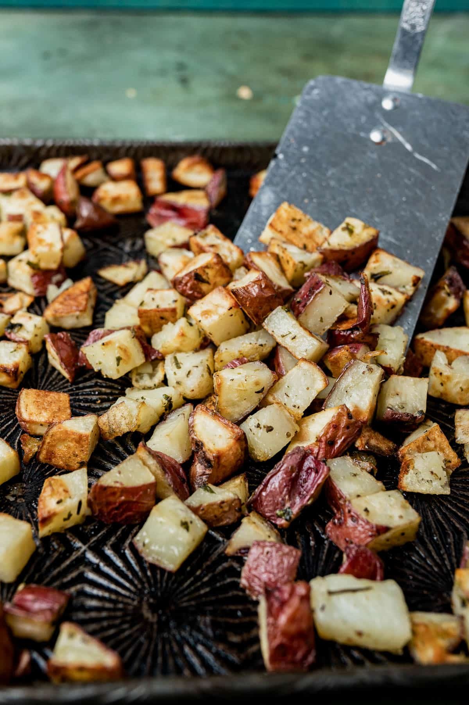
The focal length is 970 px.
**Question:** Estimate the camera's range to the roasted potato cube at (360,612). Measure in inches.
**Answer:** Its depth is about 10.0 in.

**Question:** open gripper how much for the roasted potato cube at (360,612) (inches)?
**Answer:** About 0.7 in, judging by the image.

**Question:** What's the biggest dimension of the roasted potato cube at (360,612) (inches)?
**Answer:** 1.1 in.

**Question:** For the seasoned potato chunk at (41,410), is its width over 1.3 in? Return a boolean.
**Answer:** False

**Question:** Is the red potato skin at (290,628) or is the seasoned potato chunk at (41,410) the farther one from the camera?
**Answer:** The seasoned potato chunk sits farther back.

